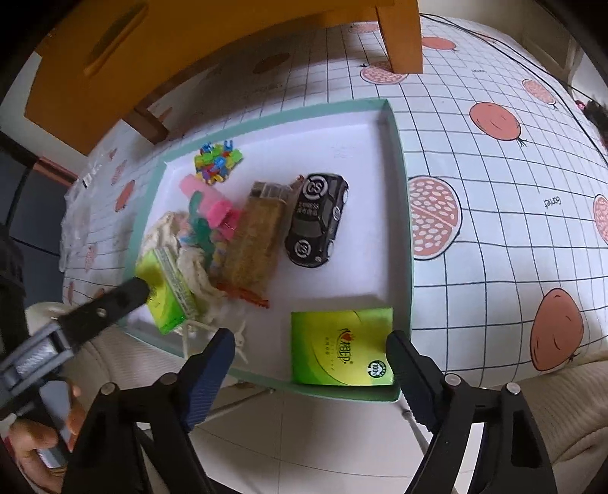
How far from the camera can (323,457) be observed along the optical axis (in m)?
0.555

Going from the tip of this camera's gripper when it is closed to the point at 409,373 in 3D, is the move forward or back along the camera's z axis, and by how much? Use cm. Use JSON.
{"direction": "back", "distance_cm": 4.6}

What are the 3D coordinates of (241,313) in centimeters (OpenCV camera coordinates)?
(-5.6, 3.8, 19.0)

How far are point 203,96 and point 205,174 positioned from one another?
290 millimetres

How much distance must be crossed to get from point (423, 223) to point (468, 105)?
0.174 meters

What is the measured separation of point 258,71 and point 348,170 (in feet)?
1.020

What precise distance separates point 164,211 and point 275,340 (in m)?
0.225

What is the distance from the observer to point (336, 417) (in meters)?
0.580

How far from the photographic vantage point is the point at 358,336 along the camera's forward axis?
0.132m

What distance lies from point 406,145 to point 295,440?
0.791m

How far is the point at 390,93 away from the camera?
198 mm

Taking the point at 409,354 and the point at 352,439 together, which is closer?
the point at 409,354

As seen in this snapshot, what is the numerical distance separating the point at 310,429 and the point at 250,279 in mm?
643

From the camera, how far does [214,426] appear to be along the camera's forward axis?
2.274 ft

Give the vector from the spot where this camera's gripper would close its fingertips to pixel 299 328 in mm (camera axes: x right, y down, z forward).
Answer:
(-6, 2, 17)

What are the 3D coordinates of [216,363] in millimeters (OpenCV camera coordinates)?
(-38, 40, 86)

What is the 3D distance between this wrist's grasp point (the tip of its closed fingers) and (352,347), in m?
0.028

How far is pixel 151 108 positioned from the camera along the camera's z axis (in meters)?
0.459

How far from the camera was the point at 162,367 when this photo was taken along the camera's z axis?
0.213 metres

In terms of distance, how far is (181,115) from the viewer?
34.3cm

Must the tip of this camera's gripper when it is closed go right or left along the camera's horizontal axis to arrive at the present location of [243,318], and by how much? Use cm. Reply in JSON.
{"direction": "left", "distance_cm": 5.5}

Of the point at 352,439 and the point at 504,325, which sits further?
the point at 352,439

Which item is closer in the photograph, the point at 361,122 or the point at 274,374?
the point at 274,374

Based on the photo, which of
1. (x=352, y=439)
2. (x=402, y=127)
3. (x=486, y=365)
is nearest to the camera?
(x=486, y=365)

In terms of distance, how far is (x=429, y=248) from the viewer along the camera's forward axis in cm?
15.2

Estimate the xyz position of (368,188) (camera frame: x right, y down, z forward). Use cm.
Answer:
(4.9, -6.5, 17.8)

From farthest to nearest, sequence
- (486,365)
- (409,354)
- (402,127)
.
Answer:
(402,127) > (486,365) > (409,354)
